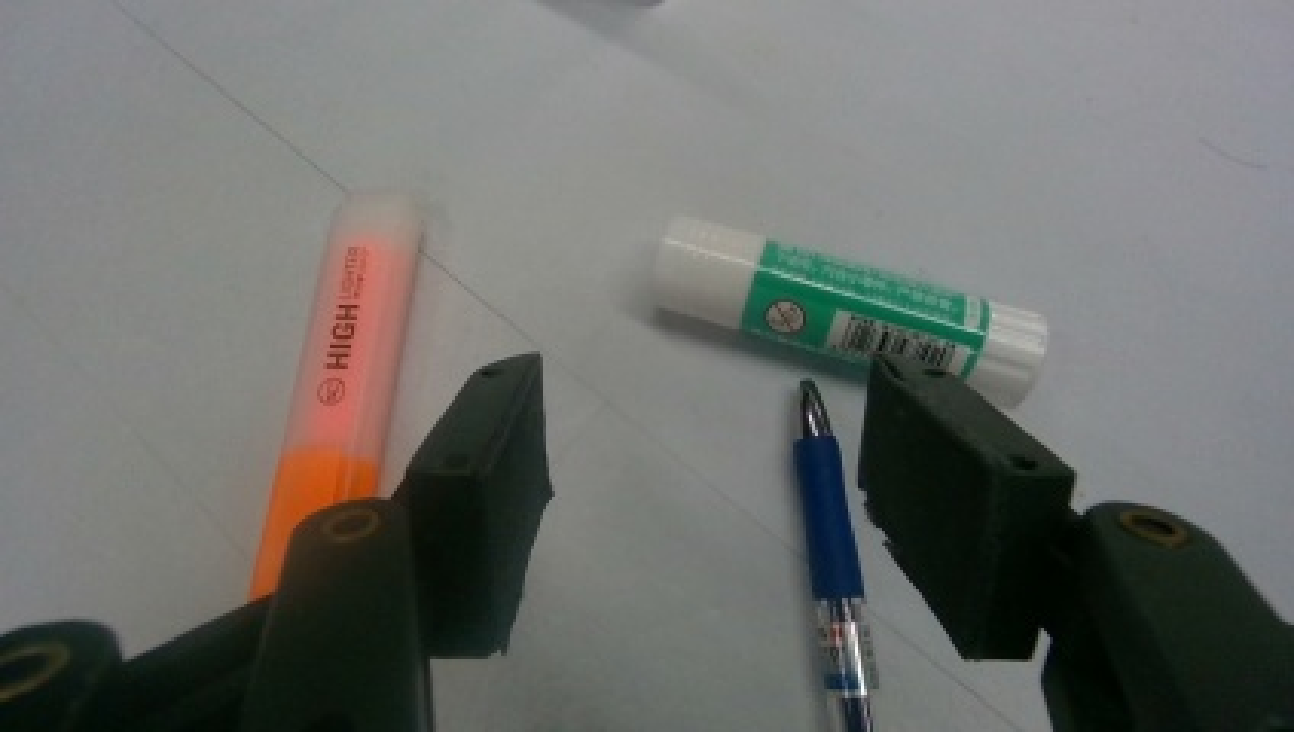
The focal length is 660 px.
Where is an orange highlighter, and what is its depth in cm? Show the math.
Location: (331, 459)
Edges: (293, 388), (389, 409)
Size in the image = sqrt((389 - 293)^2 + (409 - 388)^2) = 98 px
Real size ≈ 2.5 cm
Distance = focal length * real size / size in the image = 660 * 2.5 / 98 = 16.8 cm
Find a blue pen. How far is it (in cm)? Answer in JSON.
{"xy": [819, 468], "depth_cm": 16.1}
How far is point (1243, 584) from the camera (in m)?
0.059
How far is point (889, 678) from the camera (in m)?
0.153
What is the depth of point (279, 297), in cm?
19.8
